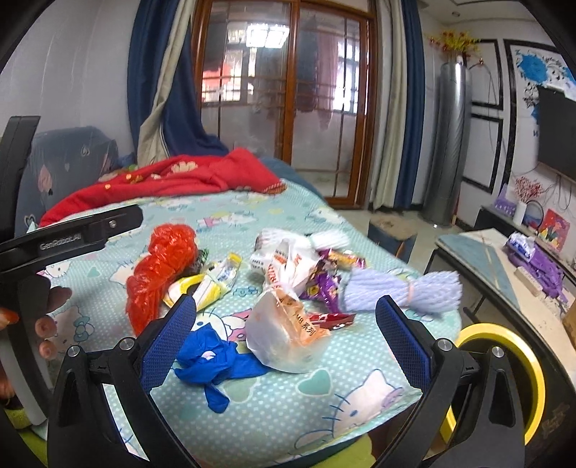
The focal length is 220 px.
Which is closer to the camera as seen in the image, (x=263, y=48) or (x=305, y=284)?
(x=305, y=284)

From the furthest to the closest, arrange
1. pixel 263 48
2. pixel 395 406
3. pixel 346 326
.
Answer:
pixel 263 48 → pixel 346 326 → pixel 395 406

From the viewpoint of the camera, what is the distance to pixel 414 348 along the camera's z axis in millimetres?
67

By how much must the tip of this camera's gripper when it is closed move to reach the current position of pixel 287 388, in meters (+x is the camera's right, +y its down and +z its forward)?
(0.000, 0.093, 0.027)

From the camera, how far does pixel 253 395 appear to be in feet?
0.48

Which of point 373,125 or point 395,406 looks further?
point 373,125

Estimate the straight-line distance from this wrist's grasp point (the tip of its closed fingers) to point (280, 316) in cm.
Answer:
2.9

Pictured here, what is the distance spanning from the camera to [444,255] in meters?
0.71

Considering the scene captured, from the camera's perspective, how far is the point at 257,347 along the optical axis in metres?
0.16

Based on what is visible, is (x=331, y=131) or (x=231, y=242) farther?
(x=331, y=131)

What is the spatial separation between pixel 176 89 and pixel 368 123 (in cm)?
177.5

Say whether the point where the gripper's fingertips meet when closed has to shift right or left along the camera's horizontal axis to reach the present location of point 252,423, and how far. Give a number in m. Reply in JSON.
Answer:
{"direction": "left", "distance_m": 0.028}

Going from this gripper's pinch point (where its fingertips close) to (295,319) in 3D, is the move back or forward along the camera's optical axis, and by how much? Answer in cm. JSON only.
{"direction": "forward", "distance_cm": 2.4}

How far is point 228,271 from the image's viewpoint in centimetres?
25.9

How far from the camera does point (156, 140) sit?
1.15 meters

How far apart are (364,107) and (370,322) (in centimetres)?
224.8

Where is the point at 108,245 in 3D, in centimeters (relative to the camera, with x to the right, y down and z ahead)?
(-35.4, 1.8, 33.3)

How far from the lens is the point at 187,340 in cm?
16.4

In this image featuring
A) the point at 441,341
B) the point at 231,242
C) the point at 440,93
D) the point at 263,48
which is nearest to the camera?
the point at 441,341

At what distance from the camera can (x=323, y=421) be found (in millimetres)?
132

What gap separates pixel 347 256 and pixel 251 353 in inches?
8.25

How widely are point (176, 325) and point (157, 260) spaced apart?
14.5 centimetres

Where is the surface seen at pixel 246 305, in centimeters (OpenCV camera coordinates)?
(-4.6, 8.1, 24.7)

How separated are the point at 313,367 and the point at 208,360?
91mm

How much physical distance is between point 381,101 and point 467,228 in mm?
1650

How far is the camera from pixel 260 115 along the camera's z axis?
1.71 m

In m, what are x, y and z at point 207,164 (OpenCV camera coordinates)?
(-0.256, -0.233, 0.656)
